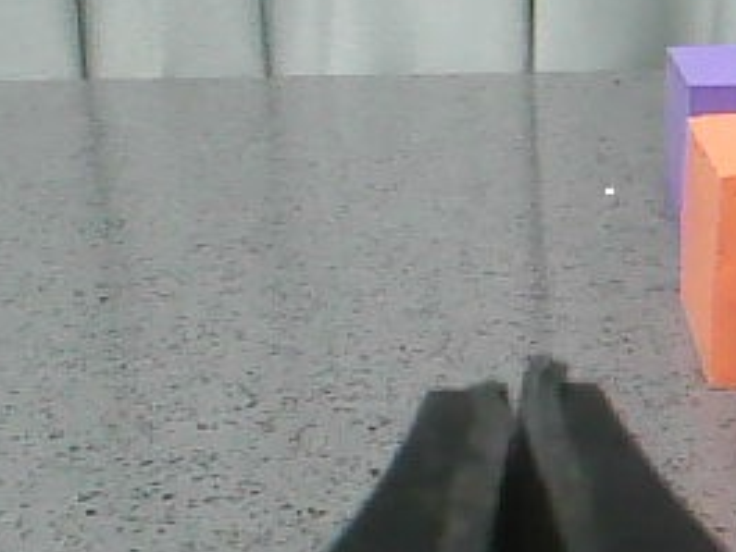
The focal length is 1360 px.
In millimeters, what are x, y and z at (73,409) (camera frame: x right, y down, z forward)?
(-80, 36, 389)

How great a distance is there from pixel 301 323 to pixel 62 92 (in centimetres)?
34.7

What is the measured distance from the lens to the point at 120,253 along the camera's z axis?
0.500 metres

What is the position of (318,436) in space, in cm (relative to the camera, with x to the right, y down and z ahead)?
(-1.3, 4.2, 36.4)

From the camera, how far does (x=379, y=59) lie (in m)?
0.740

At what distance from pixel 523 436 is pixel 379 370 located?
0.286 metres

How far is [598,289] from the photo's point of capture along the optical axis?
44.1cm

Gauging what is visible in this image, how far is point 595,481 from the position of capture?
99 mm

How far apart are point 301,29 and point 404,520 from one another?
0.668m

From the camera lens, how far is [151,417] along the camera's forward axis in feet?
1.248

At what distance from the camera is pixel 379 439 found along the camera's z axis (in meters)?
0.360

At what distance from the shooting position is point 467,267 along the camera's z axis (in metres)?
0.466

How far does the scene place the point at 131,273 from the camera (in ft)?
1.581

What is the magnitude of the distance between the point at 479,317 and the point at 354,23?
347mm

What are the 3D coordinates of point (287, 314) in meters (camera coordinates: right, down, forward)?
(-0.025, 0.012, 0.438)

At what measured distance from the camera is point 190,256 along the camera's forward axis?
493mm
